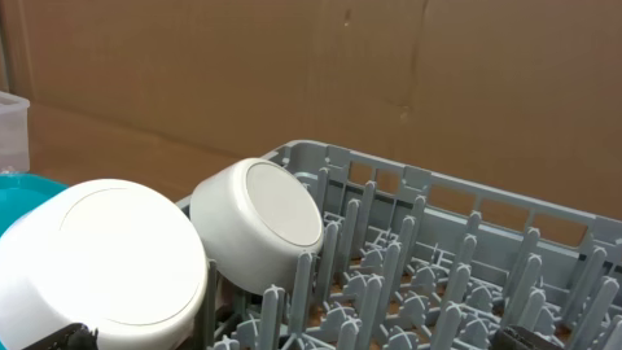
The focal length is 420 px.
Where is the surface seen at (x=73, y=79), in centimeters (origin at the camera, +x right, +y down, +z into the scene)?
(-47.0, -18.8, 81.5)

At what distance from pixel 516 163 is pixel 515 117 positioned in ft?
0.20

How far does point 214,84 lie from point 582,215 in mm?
535

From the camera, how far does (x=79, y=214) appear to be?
0.23m

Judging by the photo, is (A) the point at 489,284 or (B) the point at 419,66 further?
(B) the point at 419,66

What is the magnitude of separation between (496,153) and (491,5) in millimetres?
178

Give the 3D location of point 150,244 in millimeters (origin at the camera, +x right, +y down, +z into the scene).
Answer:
(-91, 40, 234)

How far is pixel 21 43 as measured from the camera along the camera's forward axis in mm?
837

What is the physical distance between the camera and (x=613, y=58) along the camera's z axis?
1.558 ft

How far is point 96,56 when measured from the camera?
770 millimetres

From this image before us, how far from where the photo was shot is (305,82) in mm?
624

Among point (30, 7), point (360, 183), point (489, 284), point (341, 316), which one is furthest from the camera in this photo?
point (30, 7)

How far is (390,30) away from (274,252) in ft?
1.23

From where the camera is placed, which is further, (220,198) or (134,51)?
(134,51)

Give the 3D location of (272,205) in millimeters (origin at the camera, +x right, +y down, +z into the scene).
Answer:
(-29, 23, 318)

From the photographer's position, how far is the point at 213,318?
0.29 m

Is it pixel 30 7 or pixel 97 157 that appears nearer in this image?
pixel 97 157

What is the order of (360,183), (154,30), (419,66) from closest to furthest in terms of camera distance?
(360,183) < (419,66) < (154,30)

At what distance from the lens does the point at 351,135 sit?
62.3 centimetres

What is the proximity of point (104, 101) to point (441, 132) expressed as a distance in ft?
2.05

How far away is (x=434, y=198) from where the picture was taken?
49.4cm

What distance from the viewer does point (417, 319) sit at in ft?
1.19

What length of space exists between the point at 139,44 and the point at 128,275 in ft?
2.00
